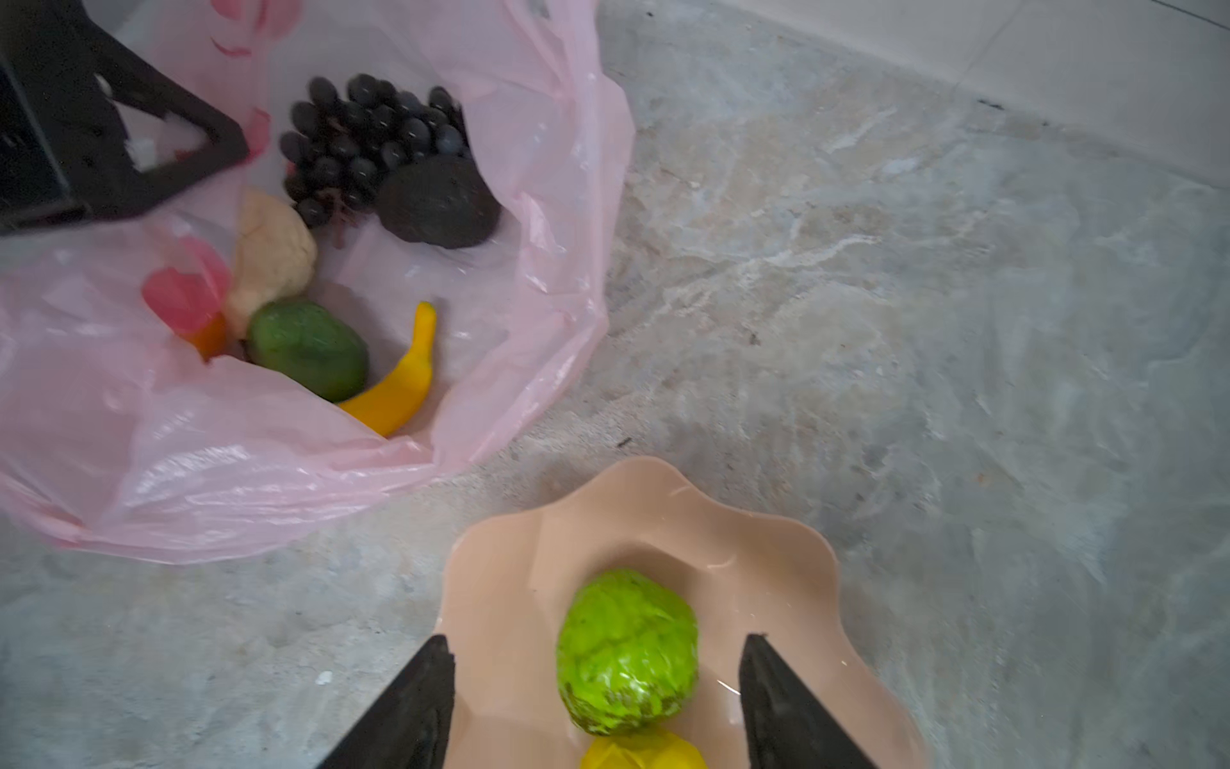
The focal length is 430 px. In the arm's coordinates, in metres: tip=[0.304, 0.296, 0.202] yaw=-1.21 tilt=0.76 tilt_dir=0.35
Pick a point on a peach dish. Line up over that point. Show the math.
Peach dish: pixel (507, 546)
Where the gripper would land: (587, 598)
Gap right in the image ~ -0.043 m
Gap up in the image ~ 0.025 m
Image right, in the arm's axes = (cos(yaw), sin(yaw)) = (cos(-1.21), sin(-1.21)) = (0.353, -0.936)
Image up, in the arm's axes = (-sin(yaw), cos(yaw)) = (0.936, 0.353)
Move = gap right * image right + gap up * image up = -0.043 * (0.353, -0.936) + 0.025 * (0.936, 0.353) = (0.008, 0.049) m
Target = tip + move = (0.304, 0.296) + (0.008, 0.049) = (0.312, 0.345) m
Length of the move = sqrt(0.008**2 + 0.049**2) = 0.050 m
Already lined up (within 0.02 m)? 0.050 >= 0.02, so no
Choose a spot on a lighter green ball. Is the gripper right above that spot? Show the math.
Lighter green ball: pixel (626, 652)
Where the gripper would land: (587, 598)
Gap right in the image ~ 0.018 m
Gap up in the image ~ -0.021 m
Image right, in the arm's axes = (cos(yaw), sin(yaw)) = (cos(-1.21), sin(-1.21)) = (0.353, -0.936)
Image up, in the arm's axes = (-sin(yaw), cos(yaw)) = (0.936, 0.353)
Move = gap right * image right + gap up * image up = 0.018 * (0.353, -0.936) + (-0.021) * (0.936, 0.353) = (-0.013, -0.024) m
Target = tip + move = (0.304, 0.296) + (-0.013, -0.024) = (0.291, 0.272) m
Length of the move = sqrt((-0.013)**2 + (-0.024)**2) = 0.027 m
Lined up (within 0.02 m)? 0.027 >= 0.02, so no
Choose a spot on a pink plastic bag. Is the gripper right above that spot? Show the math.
Pink plastic bag: pixel (200, 466)
Where the gripper would land: (587, 598)
Gap right in the image ~ -0.170 m
Gap up in the image ~ 0.058 m
Image right, in the arm's axes = (cos(yaw), sin(yaw)) = (cos(-1.21), sin(-1.21)) = (0.353, -0.936)
Image up, in the arm's axes = (-sin(yaw), cos(yaw)) = (0.936, 0.353)
Move = gap right * image right + gap up * image up = -0.170 * (0.353, -0.936) + 0.058 * (0.936, 0.353) = (-0.006, 0.180) m
Target = tip + move = (0.304, 0.296) + (-0.006, 0.180) = (0.298, 0.476) m
Length of the move = sqrt((-0.006)**2 + 0.180**2) = 0.180 m
Lined up (within 0.02 m)? 0.180 >= 0.02, so no
